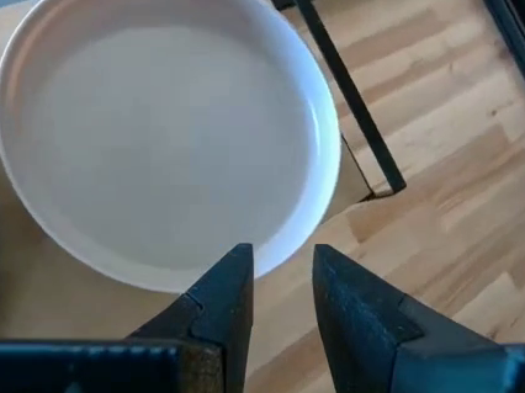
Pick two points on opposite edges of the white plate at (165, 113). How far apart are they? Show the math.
True size ≈ 18.5 cm
Edge pixels: (2, 159), (328, 92)
Size in pixels = √((328 - 2)² + (159 - 92)²) = 333 px
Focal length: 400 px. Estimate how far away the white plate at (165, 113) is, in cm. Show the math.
Depth = focal length · true size / size in pixels = 400 · 18.5 / 333 = 22.2 cm
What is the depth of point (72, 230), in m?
0.20
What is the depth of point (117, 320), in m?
0.21
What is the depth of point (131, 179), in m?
0.23
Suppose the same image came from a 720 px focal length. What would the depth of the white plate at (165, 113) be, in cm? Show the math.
Depth = focal length · true size / size in pixels = 720 · 18.5 / 333 = 40.0 cm
